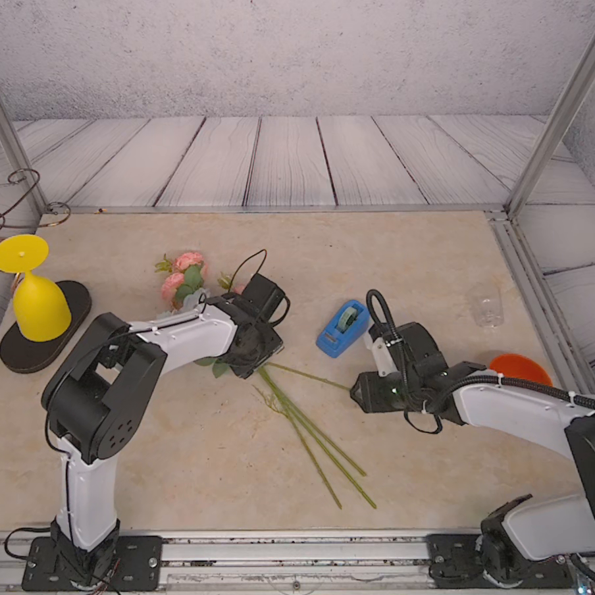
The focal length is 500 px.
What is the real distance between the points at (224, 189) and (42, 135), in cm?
43.2
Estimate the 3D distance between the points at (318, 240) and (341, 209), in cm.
14.6
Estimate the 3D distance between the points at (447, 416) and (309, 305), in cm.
43.6
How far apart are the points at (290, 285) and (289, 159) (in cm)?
30.2
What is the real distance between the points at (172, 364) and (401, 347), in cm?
35.2
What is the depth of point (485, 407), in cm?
60.2
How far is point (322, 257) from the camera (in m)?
1.148
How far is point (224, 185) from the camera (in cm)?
122.3
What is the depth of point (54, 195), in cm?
124.9
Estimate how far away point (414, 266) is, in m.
1.125
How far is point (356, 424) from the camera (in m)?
0.893
